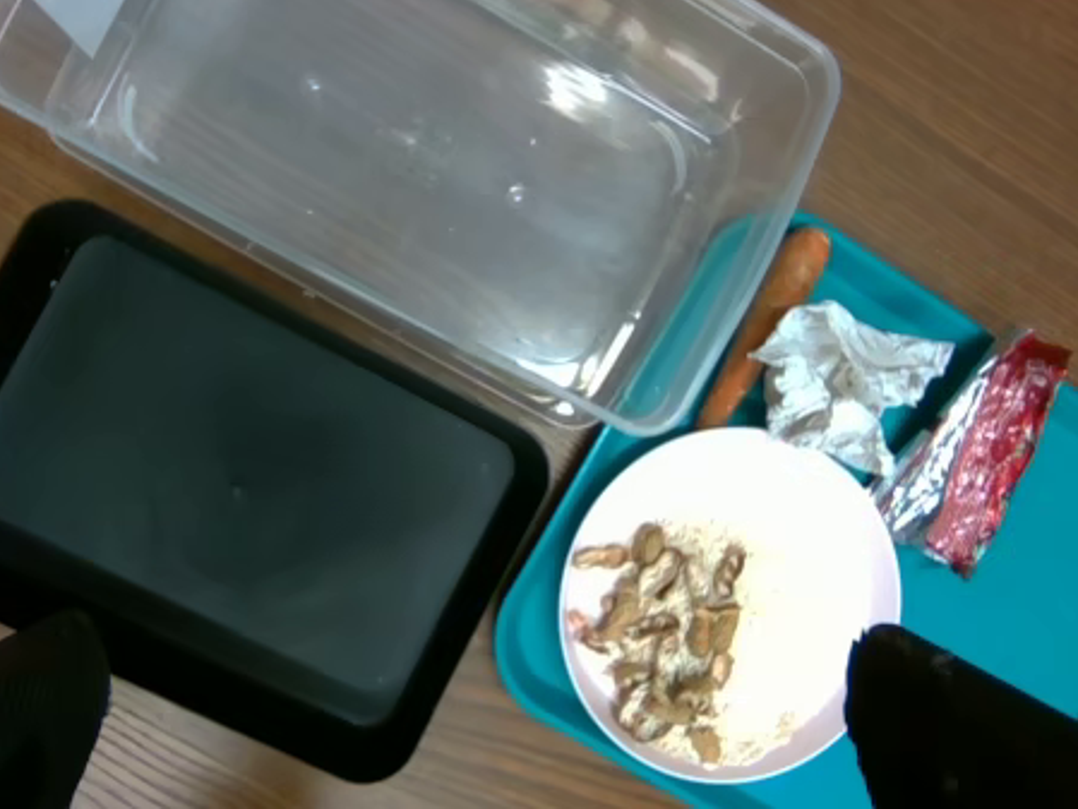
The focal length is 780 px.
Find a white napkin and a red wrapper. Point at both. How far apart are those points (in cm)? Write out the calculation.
White napkin: pixel (848, 368), depth ~ 38.7 cm
Red wrapper: pixel (944, 495), depth ~ 40.6 cm
Offset in the image plane ~ 9.0 cm
Depth offset = 40.6 - 38.7 = 1.9 cm
Straight-line distance = sqrt(offset in the image plane**2 + depth offset**2) = sqrt(9.0**2 + 1.9**2) = 9.2 cm
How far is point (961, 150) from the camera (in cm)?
44.6
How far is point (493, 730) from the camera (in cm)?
40.6
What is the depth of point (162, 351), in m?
0.387
